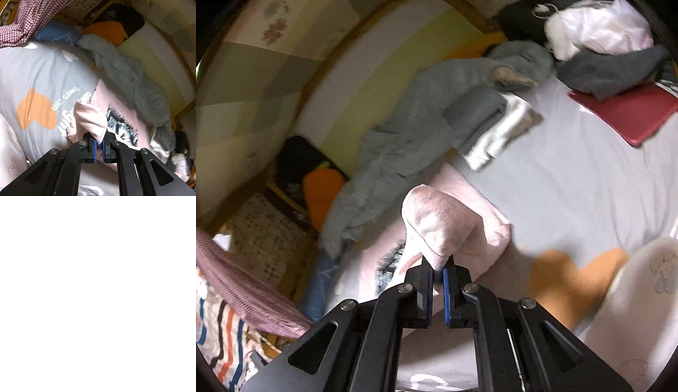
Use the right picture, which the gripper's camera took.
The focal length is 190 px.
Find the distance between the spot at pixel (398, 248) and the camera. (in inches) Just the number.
19.6

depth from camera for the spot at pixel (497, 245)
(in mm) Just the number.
240

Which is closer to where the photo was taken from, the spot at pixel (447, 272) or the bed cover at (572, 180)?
spot at pixel (447, 272)

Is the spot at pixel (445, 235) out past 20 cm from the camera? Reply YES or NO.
NO

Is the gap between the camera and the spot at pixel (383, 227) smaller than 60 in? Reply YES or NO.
YES

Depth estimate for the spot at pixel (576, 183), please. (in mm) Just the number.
206

